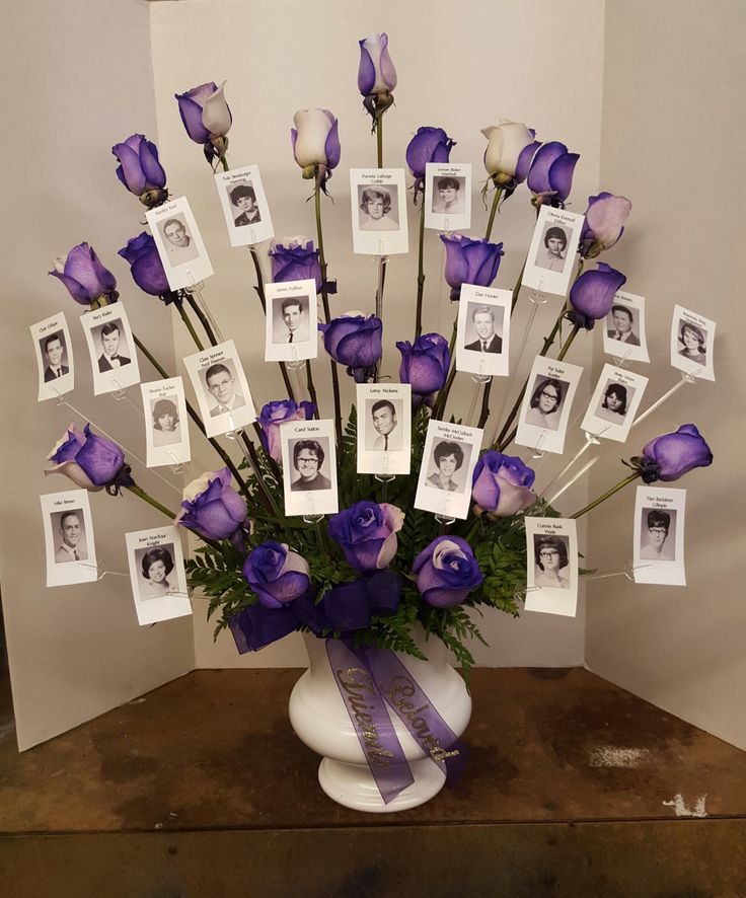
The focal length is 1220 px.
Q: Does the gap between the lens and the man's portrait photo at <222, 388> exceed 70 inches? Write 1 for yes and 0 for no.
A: 0
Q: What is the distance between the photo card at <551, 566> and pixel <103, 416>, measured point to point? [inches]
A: about 19.8 inches
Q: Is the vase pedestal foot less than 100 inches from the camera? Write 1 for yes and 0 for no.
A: 1
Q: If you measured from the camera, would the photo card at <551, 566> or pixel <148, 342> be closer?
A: the photo card at <551, 566>
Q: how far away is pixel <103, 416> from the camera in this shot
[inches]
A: about 48.8 inches
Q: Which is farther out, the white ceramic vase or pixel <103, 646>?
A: pixel <103, 646>
